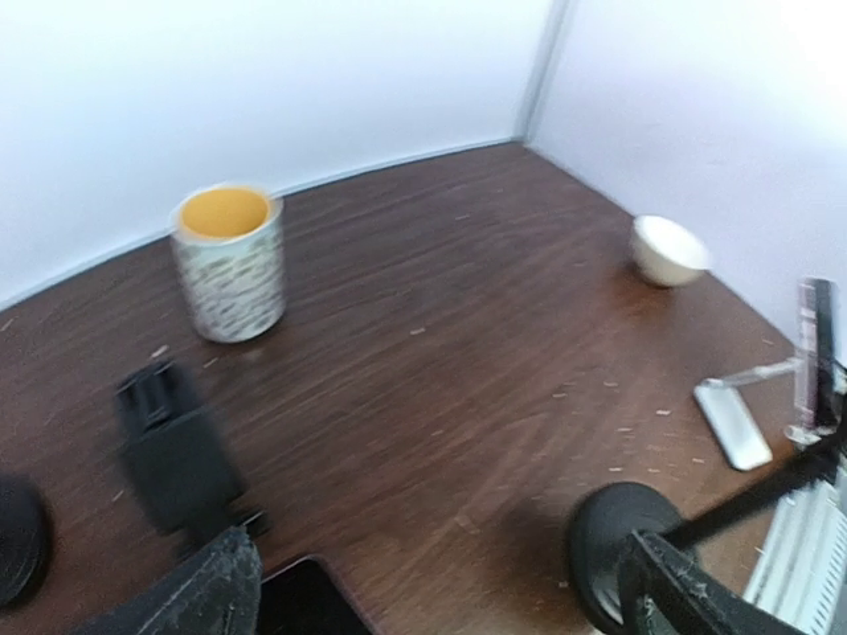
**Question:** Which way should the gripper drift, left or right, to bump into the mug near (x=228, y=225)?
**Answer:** left

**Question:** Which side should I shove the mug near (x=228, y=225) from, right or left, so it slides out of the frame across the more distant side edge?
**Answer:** left

